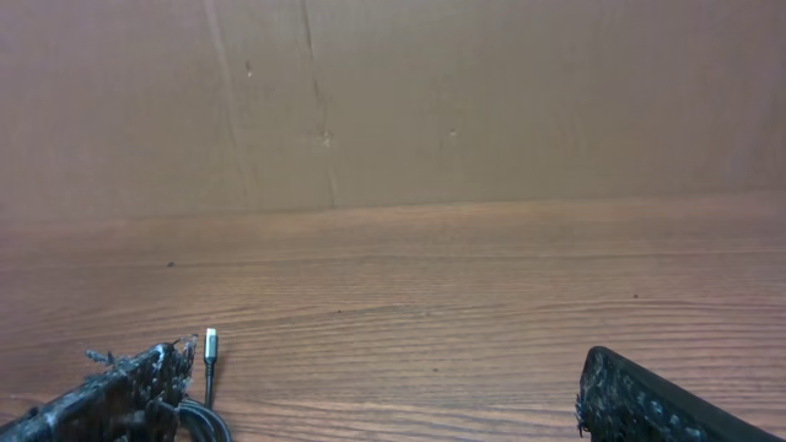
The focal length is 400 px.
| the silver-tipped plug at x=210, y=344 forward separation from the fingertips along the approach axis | 20.4 centimeters. |
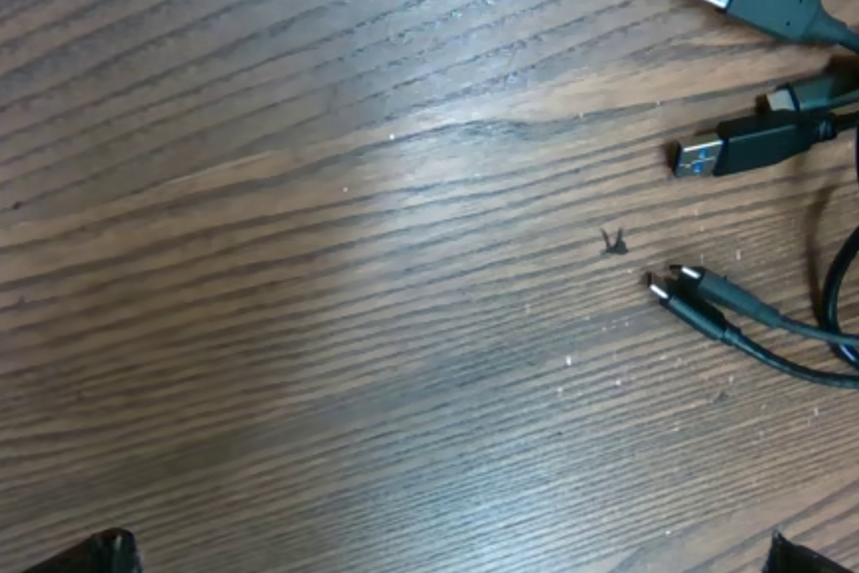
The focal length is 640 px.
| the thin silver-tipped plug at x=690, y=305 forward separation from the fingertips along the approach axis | 11.2 centimeters. |
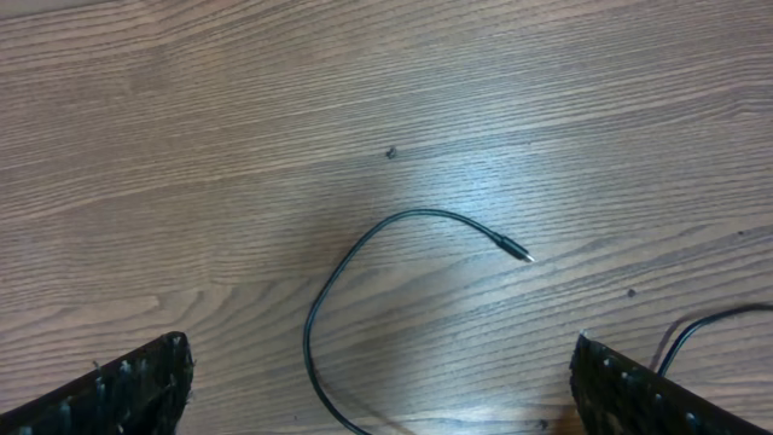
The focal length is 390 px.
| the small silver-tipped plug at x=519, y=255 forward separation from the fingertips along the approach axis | 19.4 centimeters. |
